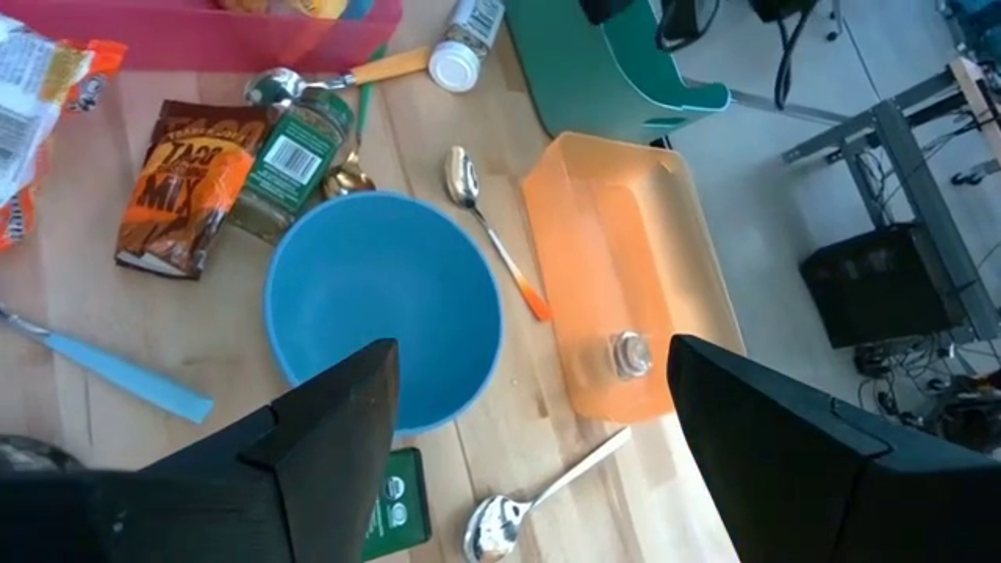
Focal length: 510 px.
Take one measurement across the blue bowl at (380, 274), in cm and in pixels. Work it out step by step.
Physical size ≈ 14.8 cm
Edges: (274, 255), (496, 358)
Size in pixels = √((496 − 274)² + (358 − 255)²) = 245 px
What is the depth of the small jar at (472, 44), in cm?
44.3
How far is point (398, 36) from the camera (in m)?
0.47
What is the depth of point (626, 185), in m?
0.58
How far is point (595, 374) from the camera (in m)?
0.42
